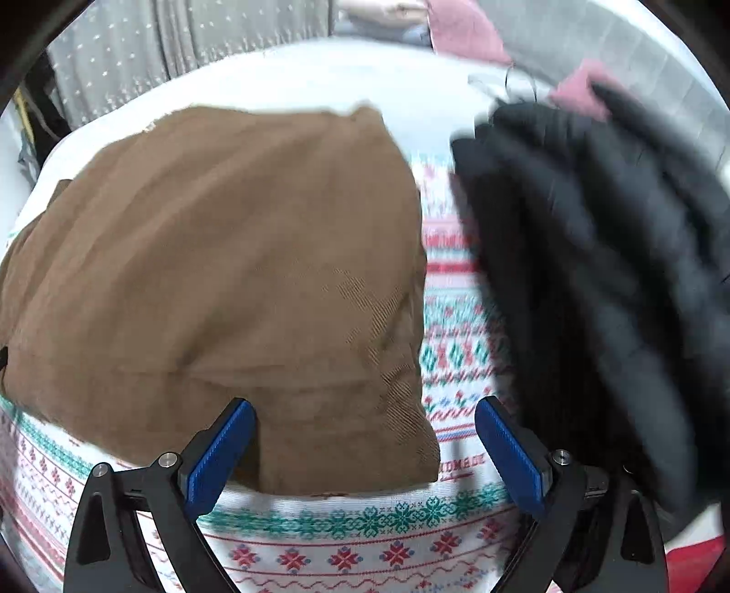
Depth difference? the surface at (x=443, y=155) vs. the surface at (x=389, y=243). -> Roughly 11.6 cm.
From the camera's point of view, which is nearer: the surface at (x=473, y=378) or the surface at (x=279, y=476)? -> The surface at (x=279, y=476).
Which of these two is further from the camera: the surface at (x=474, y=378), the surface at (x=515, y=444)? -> The surface at (x=474, y=378).
